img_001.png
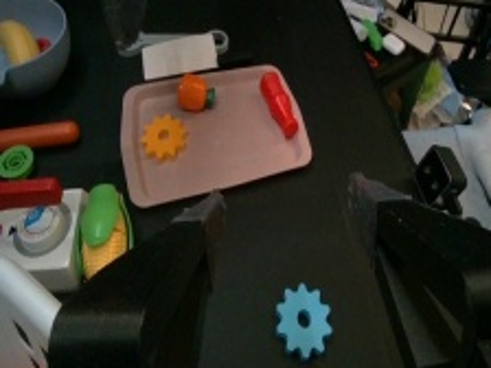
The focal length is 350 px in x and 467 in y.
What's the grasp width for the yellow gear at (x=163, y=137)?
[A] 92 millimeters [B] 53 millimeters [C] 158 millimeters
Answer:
B
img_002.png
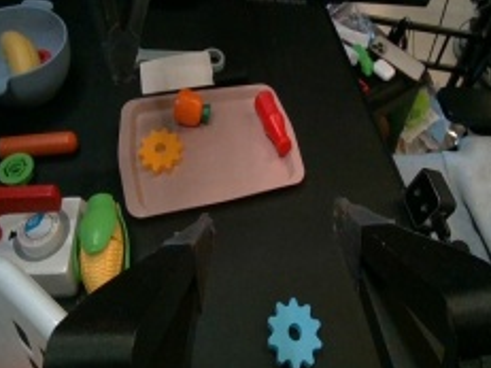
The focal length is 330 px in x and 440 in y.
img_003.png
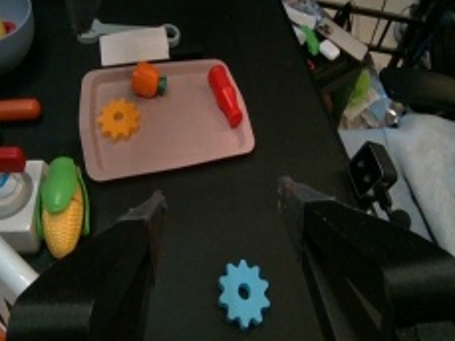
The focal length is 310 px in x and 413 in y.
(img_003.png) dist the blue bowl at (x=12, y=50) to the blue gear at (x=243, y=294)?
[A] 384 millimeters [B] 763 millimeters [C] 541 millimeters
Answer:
A
